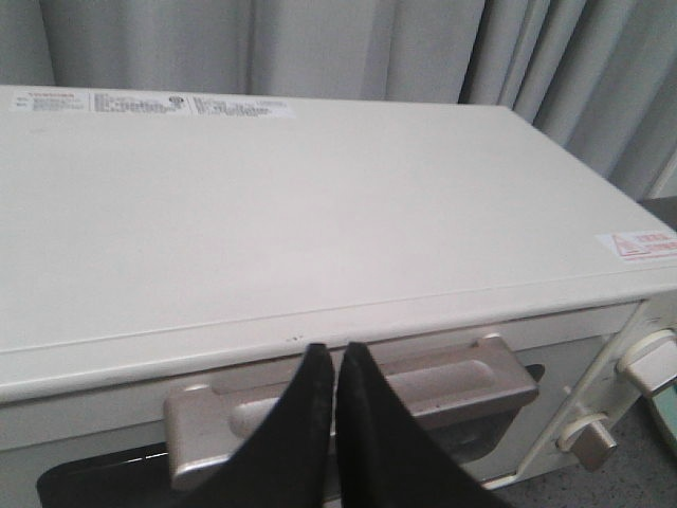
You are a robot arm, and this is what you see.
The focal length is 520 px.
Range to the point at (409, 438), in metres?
0.072 m
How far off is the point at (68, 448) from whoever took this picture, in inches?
6.6 in
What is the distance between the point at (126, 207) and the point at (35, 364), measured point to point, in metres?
0.082 m
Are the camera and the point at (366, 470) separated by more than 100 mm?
No
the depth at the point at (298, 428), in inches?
2.9 in
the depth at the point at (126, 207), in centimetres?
21.5 cm
